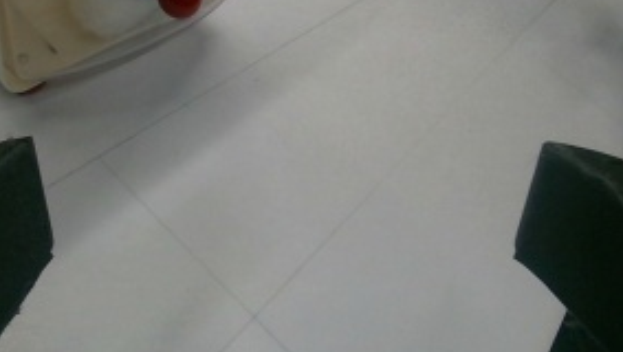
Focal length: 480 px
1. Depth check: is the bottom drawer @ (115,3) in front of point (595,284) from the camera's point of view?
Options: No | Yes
No
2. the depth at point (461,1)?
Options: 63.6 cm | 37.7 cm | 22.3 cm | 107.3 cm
37.7 cm
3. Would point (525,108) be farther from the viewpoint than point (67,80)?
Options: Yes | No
Yes
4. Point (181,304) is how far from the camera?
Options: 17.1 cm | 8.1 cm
17.1 cm
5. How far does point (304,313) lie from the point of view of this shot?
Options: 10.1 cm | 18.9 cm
18.9 cm
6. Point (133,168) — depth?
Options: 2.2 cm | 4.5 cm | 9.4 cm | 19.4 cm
19.4 cm
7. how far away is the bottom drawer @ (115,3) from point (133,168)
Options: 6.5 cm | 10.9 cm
6.5 cm
